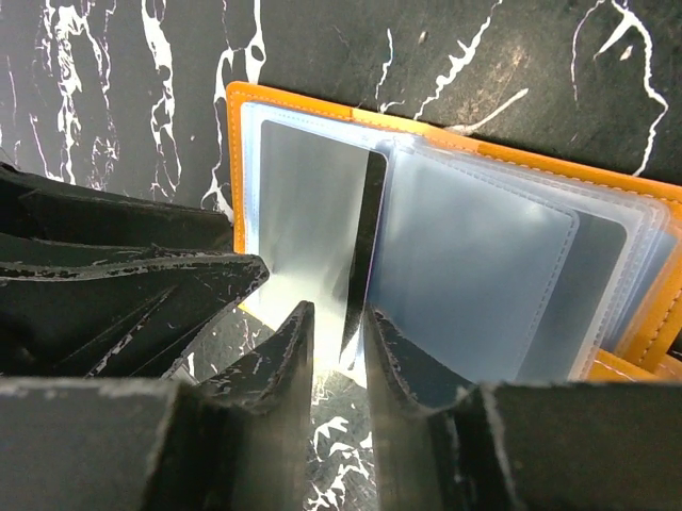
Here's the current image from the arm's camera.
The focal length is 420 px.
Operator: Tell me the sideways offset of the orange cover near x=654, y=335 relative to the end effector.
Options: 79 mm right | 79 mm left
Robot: 79 mm right
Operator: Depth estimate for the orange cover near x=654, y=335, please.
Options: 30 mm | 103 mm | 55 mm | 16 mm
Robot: 103 mm
